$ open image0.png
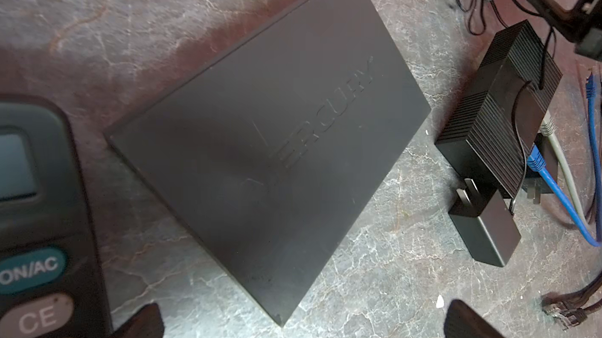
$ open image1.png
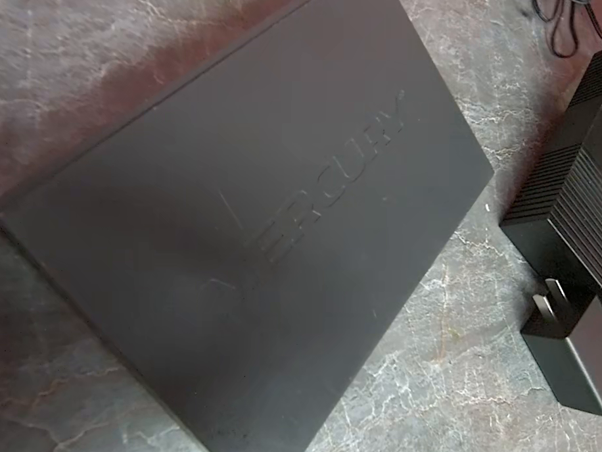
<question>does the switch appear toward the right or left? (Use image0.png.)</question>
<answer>right</answer>
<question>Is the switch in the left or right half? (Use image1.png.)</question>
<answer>right</answer>
